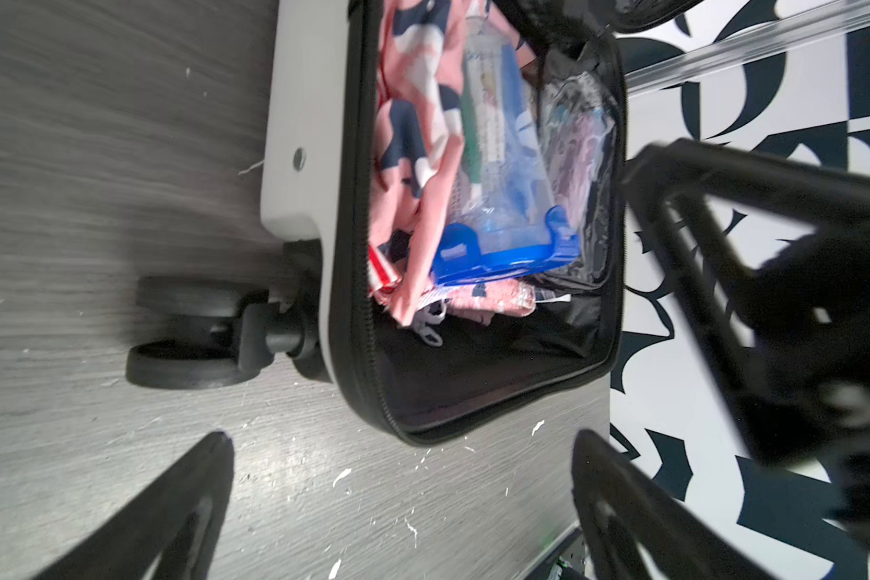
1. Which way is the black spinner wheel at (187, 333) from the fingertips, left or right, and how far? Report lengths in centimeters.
left: 9.4 centimeters
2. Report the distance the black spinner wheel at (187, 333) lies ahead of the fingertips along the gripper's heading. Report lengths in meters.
around 0.069 meters
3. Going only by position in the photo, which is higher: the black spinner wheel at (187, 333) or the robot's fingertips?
the black spinner wheel at (187, 333)
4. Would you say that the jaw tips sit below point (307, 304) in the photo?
yes
